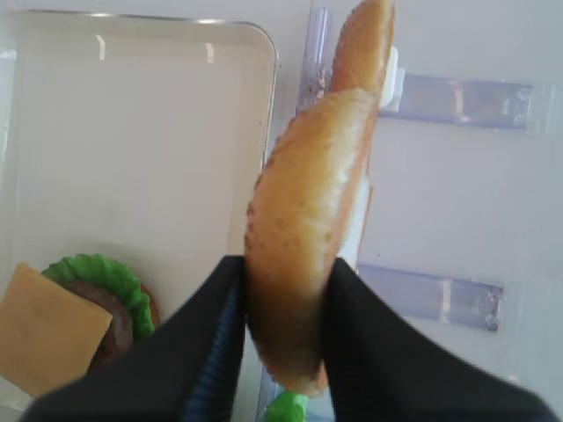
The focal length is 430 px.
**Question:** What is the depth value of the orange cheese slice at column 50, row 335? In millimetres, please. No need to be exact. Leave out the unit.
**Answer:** 323

